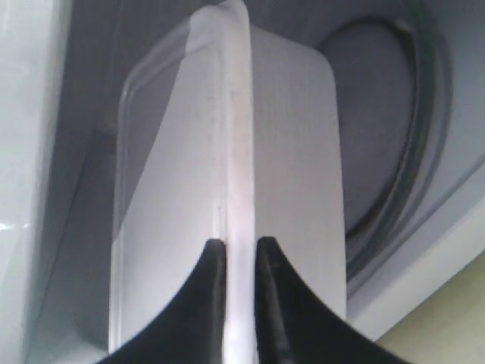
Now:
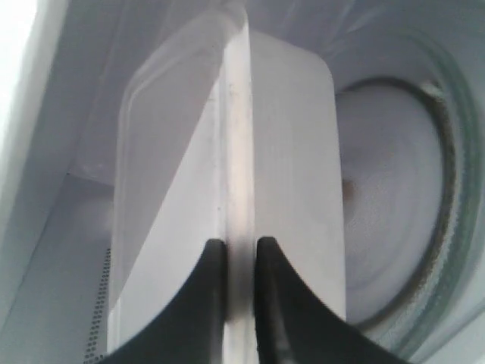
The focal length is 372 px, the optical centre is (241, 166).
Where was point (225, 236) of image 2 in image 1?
moved
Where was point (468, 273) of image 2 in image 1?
[425, 185]
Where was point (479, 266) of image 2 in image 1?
[433, 178]
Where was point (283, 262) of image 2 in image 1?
on the gripper
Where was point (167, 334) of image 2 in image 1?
on the gripper
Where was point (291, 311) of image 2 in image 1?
on the gripper
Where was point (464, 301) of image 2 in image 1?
[421, 207]
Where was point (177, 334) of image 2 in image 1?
on the gripper
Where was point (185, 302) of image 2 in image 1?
on the gripper
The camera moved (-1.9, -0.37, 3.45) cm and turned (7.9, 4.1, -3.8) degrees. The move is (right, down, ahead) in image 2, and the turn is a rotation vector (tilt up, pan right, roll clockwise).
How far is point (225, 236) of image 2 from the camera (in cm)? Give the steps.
In image 1: it moved, so can't triangulate
Depth by eye ≈ 11.1 cm
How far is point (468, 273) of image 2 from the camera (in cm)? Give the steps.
In image 1: (425, 185)
Lens distortion: small
Without the rotation = (425, 185) rotated by (-7.9, -4.1, 3.8) degrees = (393, 247)
Parallax in x = 393 - 468 = -75 px
Pixels from centre = 393 - 241 = 152 px
Depth = (focal length × move right - pixels from centre × move ahead) / parallax = (372 × (-1.9) - 152 × 3.45) / (-75) = (-706.8 - 524.4) / (-75) = -1231.2 / (-75) = 16.4 cm
